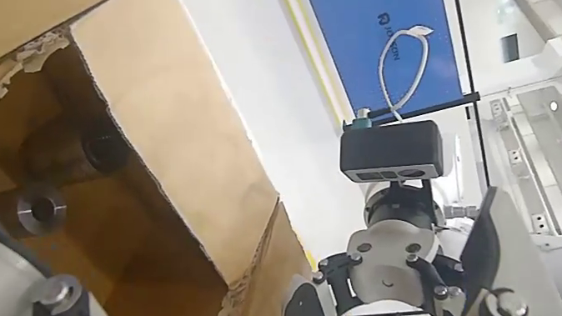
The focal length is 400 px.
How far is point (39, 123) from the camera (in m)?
0.331
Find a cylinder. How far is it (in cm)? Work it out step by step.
Pixel: (30, 211)
Edge pixels: (20, 187), (33, 236)
Apparent size = sqrt((33 - 20)^2 + (236 - 187)^2) = 51 px
True size ≈ 3.5 cm
Distance = focal length * true size / apparent size = 400 * 3.5 / 51 = 27.5 cm
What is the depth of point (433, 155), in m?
0.253
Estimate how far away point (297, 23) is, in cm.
294.5
